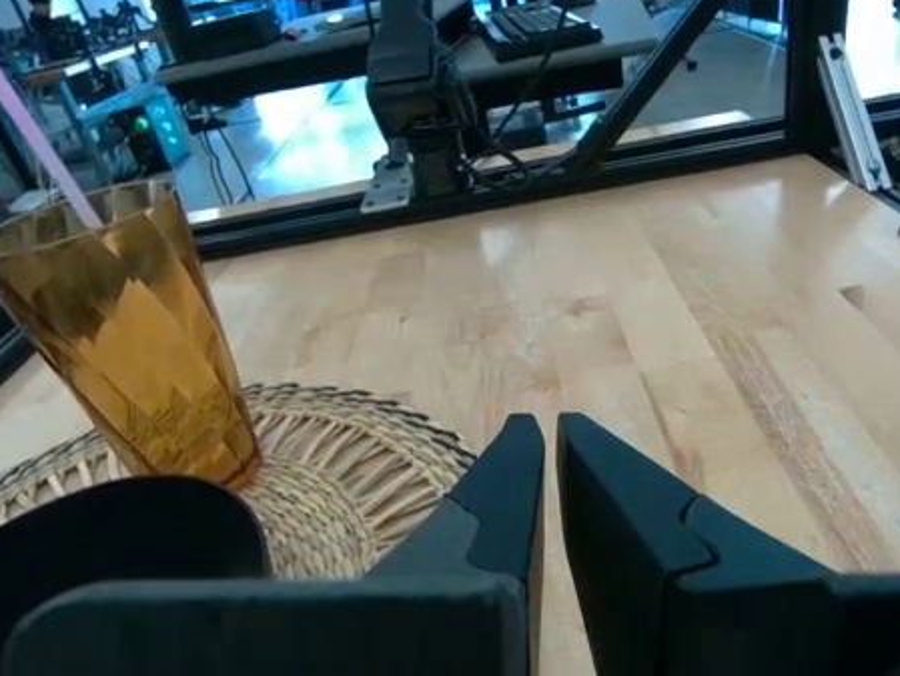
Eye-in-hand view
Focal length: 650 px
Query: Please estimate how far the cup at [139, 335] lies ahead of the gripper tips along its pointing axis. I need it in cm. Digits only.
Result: 17.7
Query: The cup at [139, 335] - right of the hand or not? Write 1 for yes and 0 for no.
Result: 0
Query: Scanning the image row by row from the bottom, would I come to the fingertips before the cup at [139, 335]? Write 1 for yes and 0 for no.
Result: 1
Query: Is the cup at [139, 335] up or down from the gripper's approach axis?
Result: down
